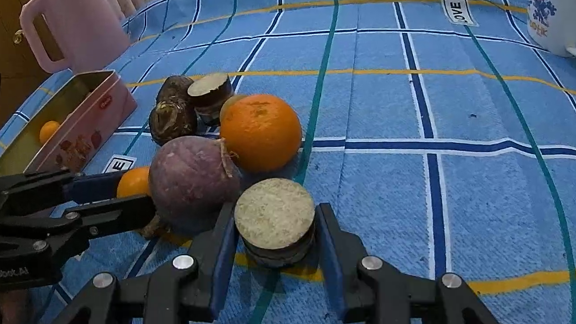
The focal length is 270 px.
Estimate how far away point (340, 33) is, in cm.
26.1
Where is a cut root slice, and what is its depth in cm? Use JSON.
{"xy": [275, 221], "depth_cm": 10.3}
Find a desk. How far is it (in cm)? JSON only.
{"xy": [471, 190], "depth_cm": 11.0}
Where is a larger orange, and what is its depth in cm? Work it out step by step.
Pixel: (260, 131)
Endpoints: (219, 133), (302, 133)
Span in pixels = 302 - 219 = 83 px
Real span: about 4.6 cm
Depth = focal length * real span / span in pixels = 270 * 4.6 / 83 = 15.0 cm
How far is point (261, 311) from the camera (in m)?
0.103
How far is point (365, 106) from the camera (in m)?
0.177
